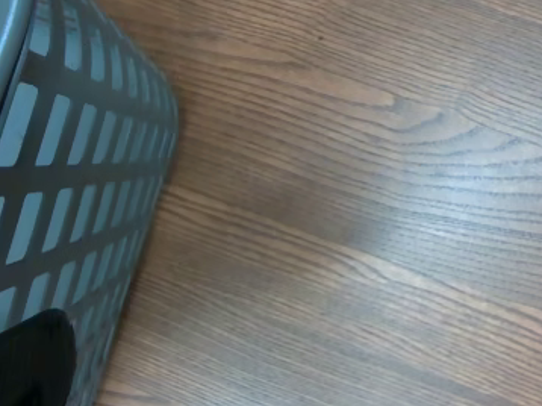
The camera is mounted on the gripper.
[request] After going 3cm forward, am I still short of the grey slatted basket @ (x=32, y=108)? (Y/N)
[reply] Y
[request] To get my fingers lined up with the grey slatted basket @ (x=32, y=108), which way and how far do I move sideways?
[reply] 0.097m to the left
